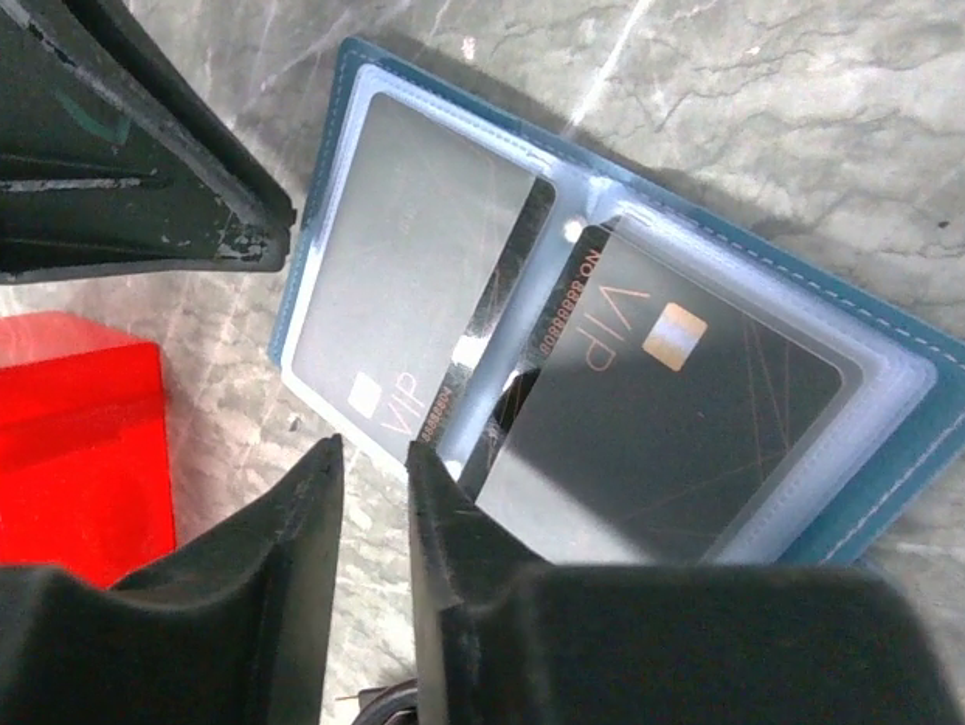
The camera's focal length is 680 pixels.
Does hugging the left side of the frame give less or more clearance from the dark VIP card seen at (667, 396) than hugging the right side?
more
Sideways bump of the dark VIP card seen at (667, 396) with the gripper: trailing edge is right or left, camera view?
left
